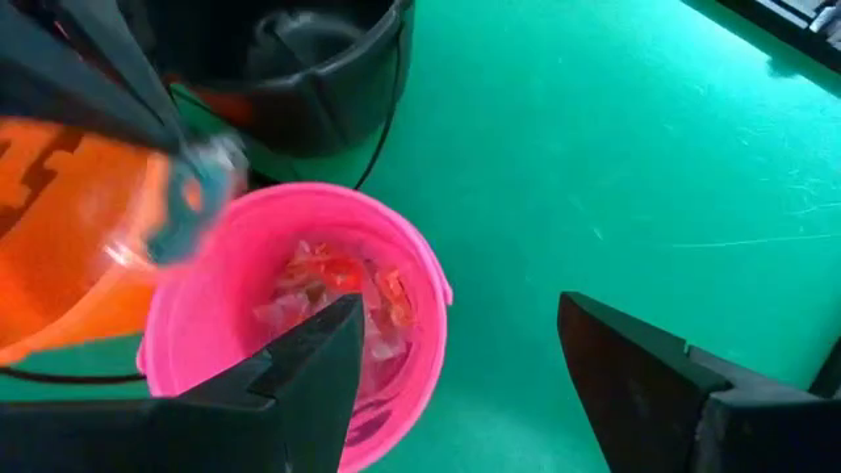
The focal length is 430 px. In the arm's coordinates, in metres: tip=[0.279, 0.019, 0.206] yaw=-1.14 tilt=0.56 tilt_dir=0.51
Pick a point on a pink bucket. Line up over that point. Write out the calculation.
Pink bucket: pixel (205, 333)
Where the gripper would land: (454, 319)
Error right in the picture ≈ -0.143 m
Error up in the picture ≈ -0.009 m
Picture right, in the arm's axes = (cos(yaw), sin(yaw)) = (cos(-1.14), sin(-1.14)) = (0.418, -0.909)
Picture up, in the arm's axes = (-sin(yaw), cos(yaw)) = (0.909, 0.418)
Move = error right × picture right + error up × picture up = -0.143 × (0.418, -0.909) + (-0.009) × (0.909, 0.418) = (-0.068, 0.126) m
New position = tip + move = (0.279, 0.019) + (-0.068, 0.126) = (0.211, 0.145) m
Distance to move = √((-0.068)² + 0.126²) = 0.143 m
Lined up to begin with (within 0.02 m)? 0.143 ≥ 0.02, so no
